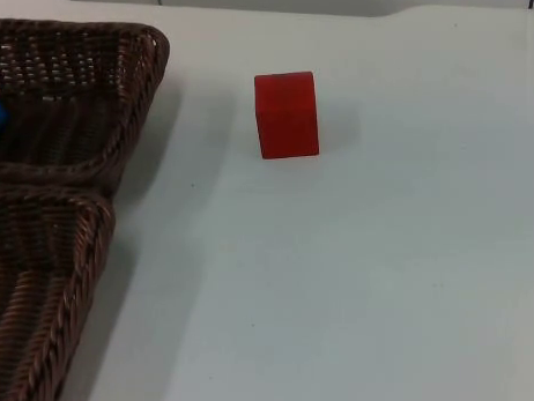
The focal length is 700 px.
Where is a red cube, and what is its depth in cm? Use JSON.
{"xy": [284, 96], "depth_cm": 55.9}
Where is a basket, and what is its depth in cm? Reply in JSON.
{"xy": [32, 242], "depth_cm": 48.8}
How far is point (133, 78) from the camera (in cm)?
60.5
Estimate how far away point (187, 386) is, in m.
0.446
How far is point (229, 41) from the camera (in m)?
0.704
